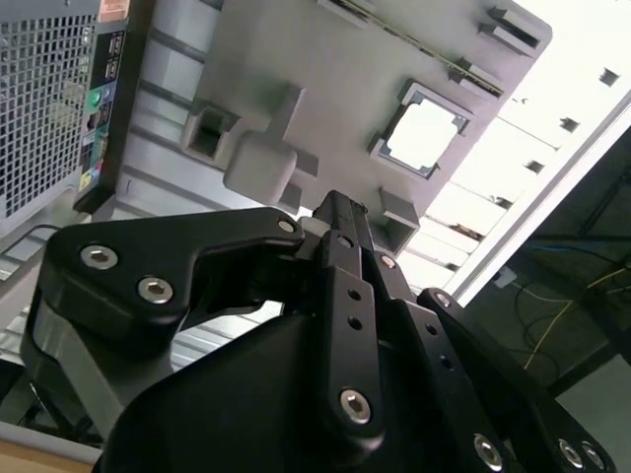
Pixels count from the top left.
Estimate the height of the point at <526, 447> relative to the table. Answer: Its height is 10.5 inches.
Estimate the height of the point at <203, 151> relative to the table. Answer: It's 1.4 inches up.
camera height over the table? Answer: It's 12.3 inches up.
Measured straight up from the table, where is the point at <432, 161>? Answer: It's 0.8 inches up.
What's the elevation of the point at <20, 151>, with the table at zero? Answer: It's 4.5 inches up.
